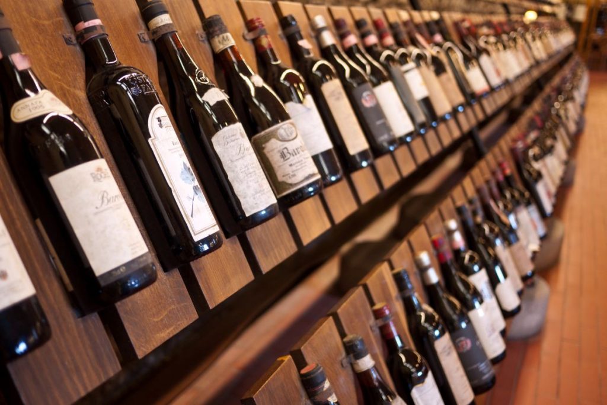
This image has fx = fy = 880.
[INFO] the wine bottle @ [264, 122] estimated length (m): 0.30
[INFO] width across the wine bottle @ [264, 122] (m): 0.07
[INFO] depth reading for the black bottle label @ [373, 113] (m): 1.54
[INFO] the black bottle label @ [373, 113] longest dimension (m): 0.11
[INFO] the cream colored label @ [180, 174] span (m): 0.17
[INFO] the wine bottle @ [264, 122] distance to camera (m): 1.31
